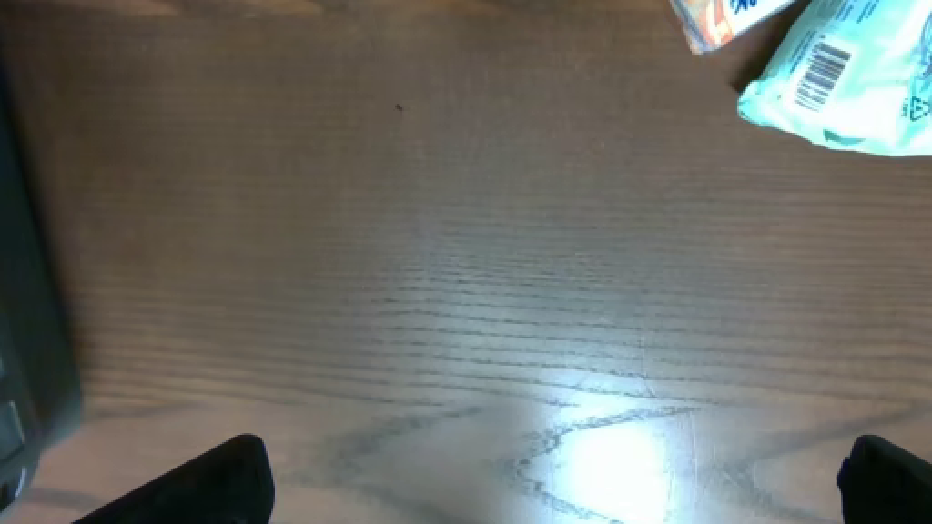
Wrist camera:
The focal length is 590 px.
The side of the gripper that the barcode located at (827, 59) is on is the right.
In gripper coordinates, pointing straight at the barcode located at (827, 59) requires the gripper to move up.
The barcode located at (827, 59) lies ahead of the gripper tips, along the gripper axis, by 15.7 cm.
